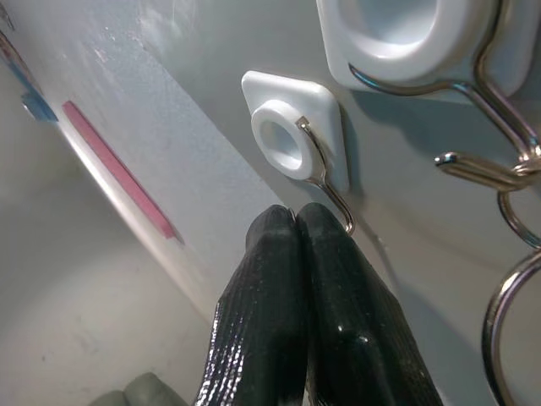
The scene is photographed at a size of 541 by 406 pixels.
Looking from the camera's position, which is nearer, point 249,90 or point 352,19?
point 352,19

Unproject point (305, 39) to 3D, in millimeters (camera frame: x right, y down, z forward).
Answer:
(10, -44, 95)

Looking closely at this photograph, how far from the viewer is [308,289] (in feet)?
0.222

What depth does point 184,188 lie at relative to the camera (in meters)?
0.316

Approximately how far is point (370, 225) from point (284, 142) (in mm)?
43

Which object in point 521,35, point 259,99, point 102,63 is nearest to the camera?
point 521,35

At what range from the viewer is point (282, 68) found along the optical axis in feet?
0.358

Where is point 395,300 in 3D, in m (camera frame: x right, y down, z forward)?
(0.024, 0.019, 0.066)

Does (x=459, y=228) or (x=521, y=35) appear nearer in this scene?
(x=521, y=35)

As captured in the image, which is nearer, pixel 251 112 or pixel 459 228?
pixel 459 228

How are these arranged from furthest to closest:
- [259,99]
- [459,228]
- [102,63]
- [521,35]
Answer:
[102,63], [259,99], [459,228], [521,35]

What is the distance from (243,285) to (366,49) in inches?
2.07

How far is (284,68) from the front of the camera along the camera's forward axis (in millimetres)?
109

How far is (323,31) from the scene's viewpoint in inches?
3.06

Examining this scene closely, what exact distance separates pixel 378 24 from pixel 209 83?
101 mm

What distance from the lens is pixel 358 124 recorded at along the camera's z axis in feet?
0.321

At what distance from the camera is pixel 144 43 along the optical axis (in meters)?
0.188

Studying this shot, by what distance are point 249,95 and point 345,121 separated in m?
0.038

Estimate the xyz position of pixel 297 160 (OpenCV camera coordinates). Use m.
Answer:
(0.010, -0.013, 0.117)

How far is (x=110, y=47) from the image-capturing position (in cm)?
23.7

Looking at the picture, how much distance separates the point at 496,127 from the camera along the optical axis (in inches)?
2.50

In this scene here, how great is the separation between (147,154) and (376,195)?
28.5 cm

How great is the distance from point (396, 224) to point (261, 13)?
0.254 ft
